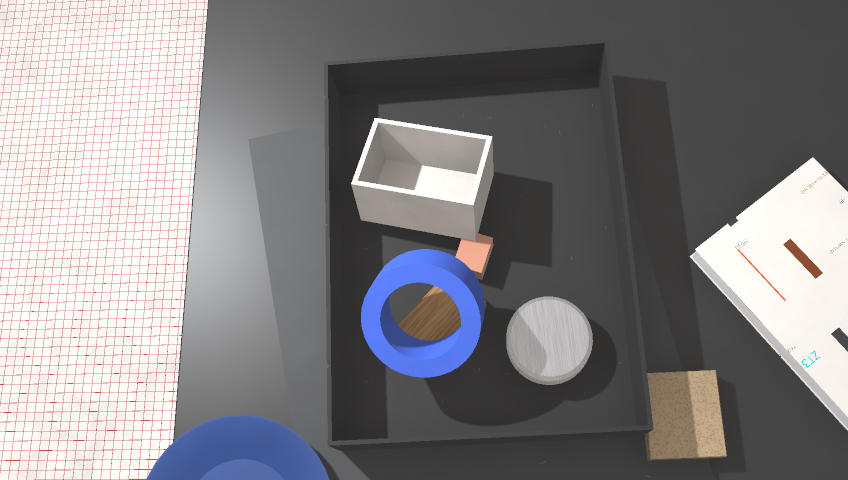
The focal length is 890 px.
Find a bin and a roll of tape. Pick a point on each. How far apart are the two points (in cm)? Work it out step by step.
Bin: at (424, 171), depth ~ 96.5 cm
Roll of tape: at (407, 346), depth ~ 85.9 cm
Difference in the image plane ~ 17.7 cm
Depth difference = 96.5 - 85.9 = 10.6 cm
Total distance = sqrt(difference in the image plane**2 + depth difference**2) = sqrt(17.7**2 + 10.6**2) = 20.6 cm
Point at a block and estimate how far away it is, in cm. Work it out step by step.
Location: (476, 253)
Edges: (458, 249), (488, 259)
Apparent size = sqrt((488 - 458)**2 + (259 - 249)**2) = 32 px
Real size ~ 3.3 cm
Depth = focal length * real size / apparent size = 890 * 3.3 / 32 = 91.8 cm
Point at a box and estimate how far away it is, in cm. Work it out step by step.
Location: (685, 416)
Edges: (682, 371), (686, 458)
Apparent size = sqrt((686 - 682)**2 + (458 - 371)**2) = 87 px
Real size ~ 8.3 cm
Depth = focal length * real size / apparent size = 890 * 8.3 / 87 = 84.9 cm
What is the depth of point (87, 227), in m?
1.719
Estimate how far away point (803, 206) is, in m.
0.910
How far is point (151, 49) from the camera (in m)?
1.823
